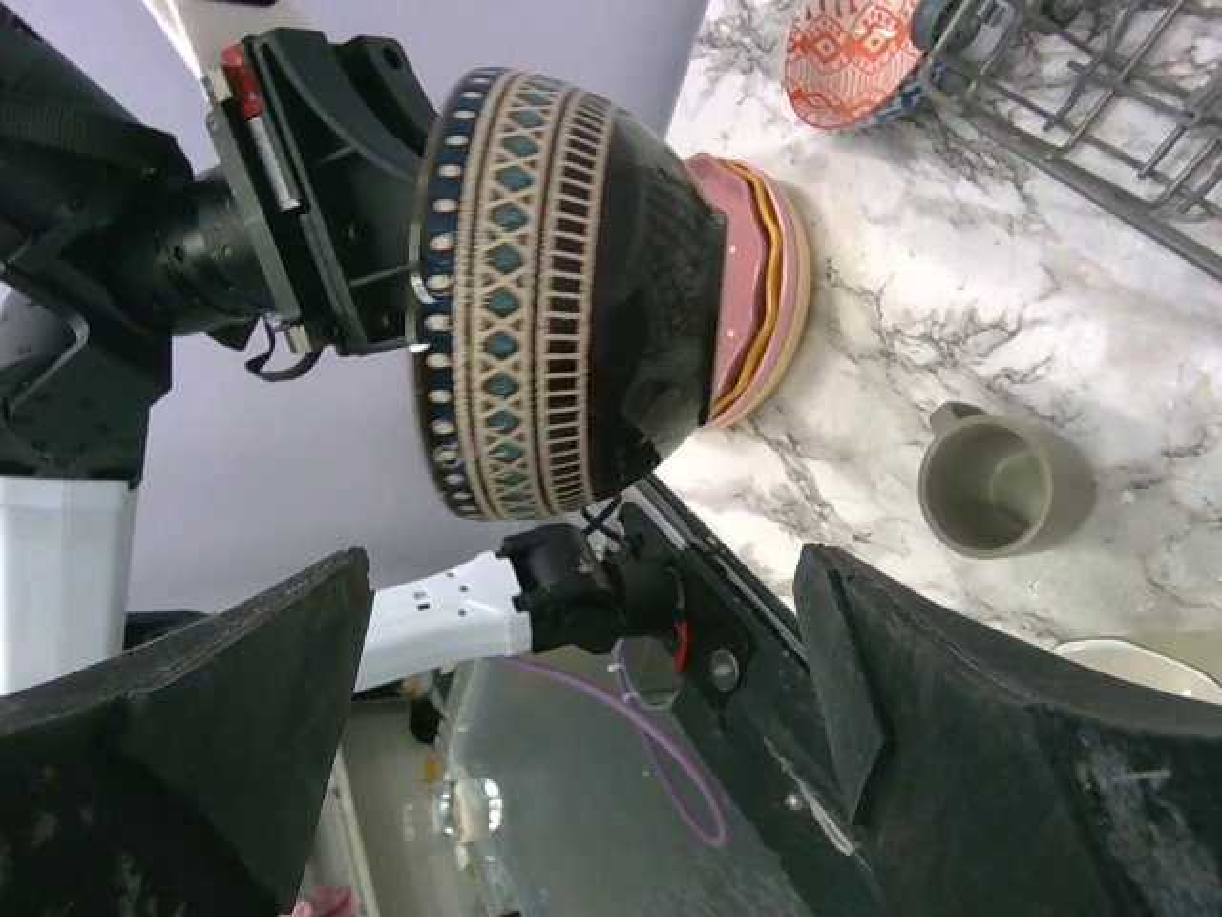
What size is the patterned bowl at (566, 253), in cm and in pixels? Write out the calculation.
Physical span: about 9.4 cm
Opposite edges: (544, 517), (580, 90)
Span in the image = sqrt((580 - 544)^2 + (517 - 90)^2) = 429 px
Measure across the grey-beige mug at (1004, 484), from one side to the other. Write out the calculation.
Physical span: about 6.4 cm
Opposite edges: (982, 558), (1024, 423)
Span in the image = sqrt((1024 - 982)^2 + (558 - 423)^2) = 141 px
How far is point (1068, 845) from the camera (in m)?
0.06
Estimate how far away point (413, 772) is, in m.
2.65
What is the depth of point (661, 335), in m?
0.16
